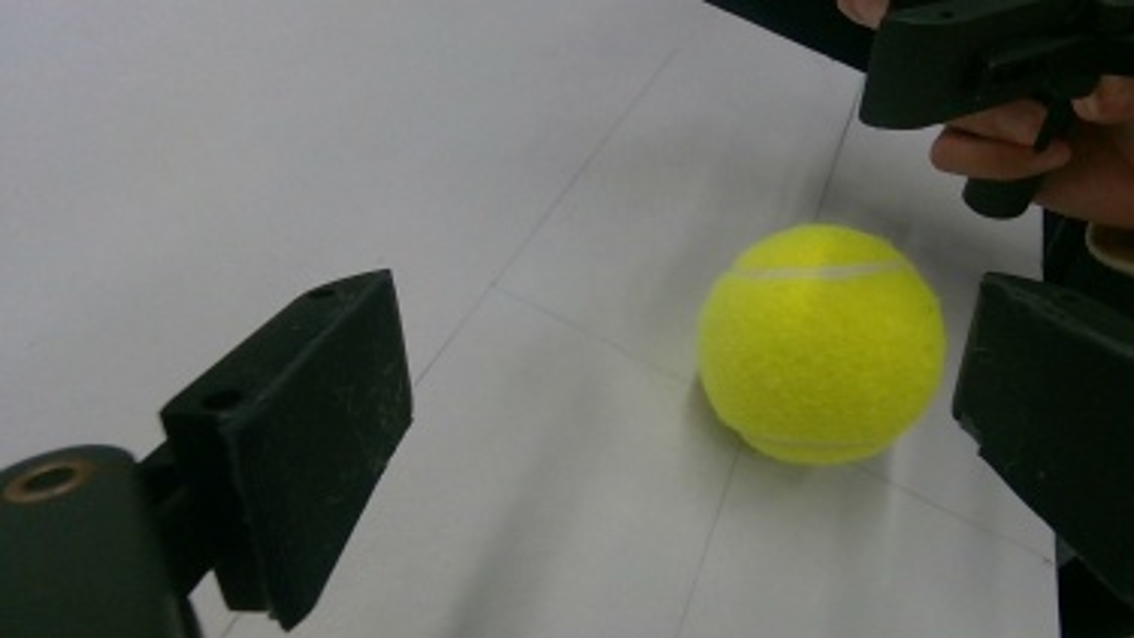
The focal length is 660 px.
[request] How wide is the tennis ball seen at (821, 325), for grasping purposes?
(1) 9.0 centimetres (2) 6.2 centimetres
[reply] (2)
